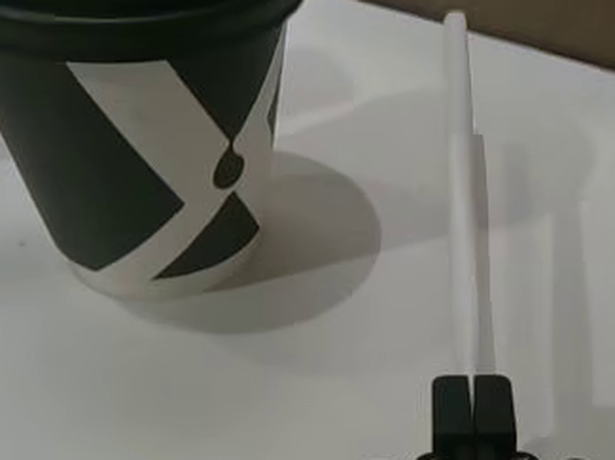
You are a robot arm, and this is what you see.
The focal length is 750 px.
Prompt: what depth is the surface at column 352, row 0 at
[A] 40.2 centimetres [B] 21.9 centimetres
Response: [A]

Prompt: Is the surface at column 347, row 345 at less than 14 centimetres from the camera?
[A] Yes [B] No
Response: [B]

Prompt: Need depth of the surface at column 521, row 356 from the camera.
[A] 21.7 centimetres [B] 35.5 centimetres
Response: [A]

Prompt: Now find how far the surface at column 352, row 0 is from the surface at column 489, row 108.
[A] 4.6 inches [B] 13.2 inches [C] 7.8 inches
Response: [A]

